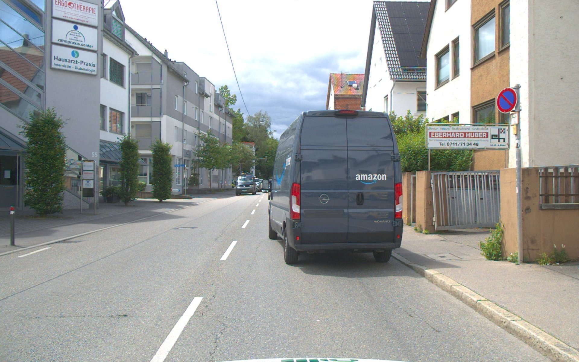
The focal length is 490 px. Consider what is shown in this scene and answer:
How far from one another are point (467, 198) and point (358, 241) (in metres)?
7.59

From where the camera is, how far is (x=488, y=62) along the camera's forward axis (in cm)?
1658

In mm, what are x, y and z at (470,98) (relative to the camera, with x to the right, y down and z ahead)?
(6462, -2782, 17878)

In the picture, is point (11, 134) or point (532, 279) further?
point (11, 134)

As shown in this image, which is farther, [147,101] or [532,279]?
[147,101]

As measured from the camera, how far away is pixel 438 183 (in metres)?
13.6

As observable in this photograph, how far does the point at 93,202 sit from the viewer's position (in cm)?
2278

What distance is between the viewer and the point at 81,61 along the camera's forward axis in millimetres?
22233

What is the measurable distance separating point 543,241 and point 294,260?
4.23 metres

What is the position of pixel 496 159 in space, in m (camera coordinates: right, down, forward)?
(6.62, -0.60, 15.96)

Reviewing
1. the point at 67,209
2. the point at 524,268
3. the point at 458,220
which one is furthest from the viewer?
the point at 67,209

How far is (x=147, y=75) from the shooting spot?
44.8 m

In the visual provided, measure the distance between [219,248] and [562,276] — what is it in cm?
688

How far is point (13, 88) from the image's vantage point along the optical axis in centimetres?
2057

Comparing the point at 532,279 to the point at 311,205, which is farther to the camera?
the point at 311,205

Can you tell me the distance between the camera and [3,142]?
20.5m

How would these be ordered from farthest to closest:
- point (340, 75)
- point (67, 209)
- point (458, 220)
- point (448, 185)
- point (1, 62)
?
point (340, 75)
point (67, 209)
point (1, 62)
point (458, 220)
point (448, 185)

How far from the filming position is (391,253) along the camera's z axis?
29.3ft

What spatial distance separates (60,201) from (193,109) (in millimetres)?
35742

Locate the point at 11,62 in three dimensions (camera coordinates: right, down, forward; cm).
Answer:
(-1308, -507, 2250)

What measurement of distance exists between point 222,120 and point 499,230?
206ft

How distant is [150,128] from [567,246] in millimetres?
42552

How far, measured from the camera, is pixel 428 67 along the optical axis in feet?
75.0
